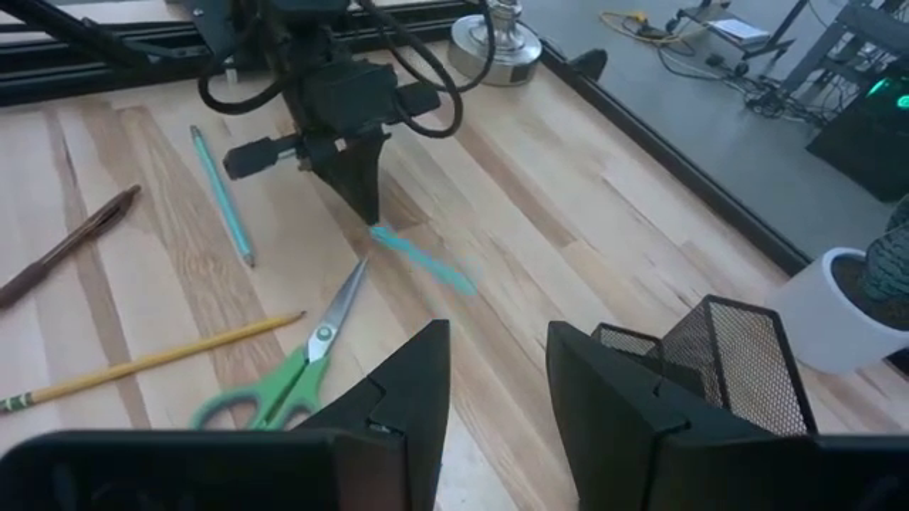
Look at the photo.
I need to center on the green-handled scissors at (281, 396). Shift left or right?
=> Left
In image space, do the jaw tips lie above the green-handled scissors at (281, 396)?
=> Yes
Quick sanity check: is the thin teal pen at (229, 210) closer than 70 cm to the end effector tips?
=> Yes
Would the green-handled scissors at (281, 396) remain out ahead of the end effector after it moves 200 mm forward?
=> No
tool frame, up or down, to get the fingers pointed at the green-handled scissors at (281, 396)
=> Down
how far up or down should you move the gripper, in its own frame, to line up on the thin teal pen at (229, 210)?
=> 4.6 cm down
